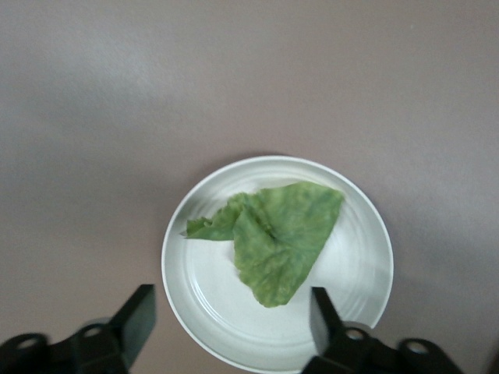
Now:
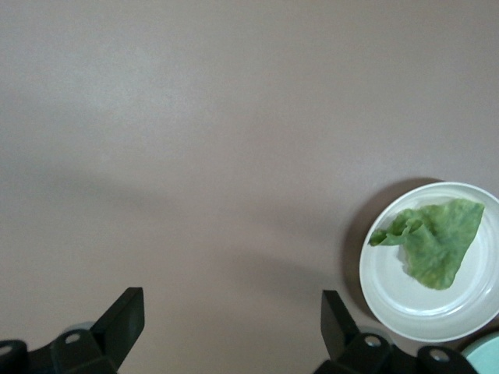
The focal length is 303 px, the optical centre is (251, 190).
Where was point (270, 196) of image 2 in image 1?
[66, 166]
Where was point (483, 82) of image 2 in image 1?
[353, 14]
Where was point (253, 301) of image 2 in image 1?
[53, 296]
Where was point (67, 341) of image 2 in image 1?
on the gripper
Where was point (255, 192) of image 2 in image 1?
[47, 159]
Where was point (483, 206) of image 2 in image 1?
[340, 195]
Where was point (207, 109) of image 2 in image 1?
out of view
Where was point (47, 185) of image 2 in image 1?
out of view
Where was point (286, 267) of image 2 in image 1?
[90, 257]
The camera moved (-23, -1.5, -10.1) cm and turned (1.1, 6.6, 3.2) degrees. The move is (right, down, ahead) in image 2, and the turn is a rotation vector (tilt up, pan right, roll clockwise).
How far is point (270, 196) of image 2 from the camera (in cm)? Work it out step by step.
Same point in image 1: (66, 166)
Lens distortion: small
Without the rotation = (66, 166) rotated by (-1.1, -6.6, -3.2) degrees = (13, 182)
Disparity in x = 13 - 270 = -257 px
Pixels from centre = 13 - 251 = -238 px
Depth = (focal length × move right - pixels from centre × move ahead) / disparity = (303 × (-23) - (-238) × (-10.1)) / (-257) = (-6969 - 2403.8) / (-257) = -9372.8 / (-257) = 36.5 cm
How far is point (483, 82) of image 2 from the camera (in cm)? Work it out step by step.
Same point in image 1: (353, 14)
Lens distortion: small
Without the rotation = (353, 14) rotated by (-1.1, -6.6, -3.2) degrees = (305, 22)
Disparity in x = 305 - 483 = -178 px
Pixels from centre = 305 - 251 = 54 px
Depth = (focal length × move right - pixels from centre × move ahead) / disparity = (303 × (-23) - 54 × (-10.1)) / (-178) = (-6969 - (-545.4)) / (-178) = -6423.6 / (-178) = 36.1 cm
